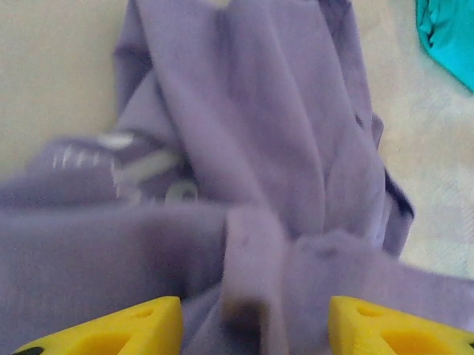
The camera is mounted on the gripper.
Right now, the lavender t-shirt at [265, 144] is 11.2cm from the gripper tips.
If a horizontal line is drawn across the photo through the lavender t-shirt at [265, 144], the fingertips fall below it.
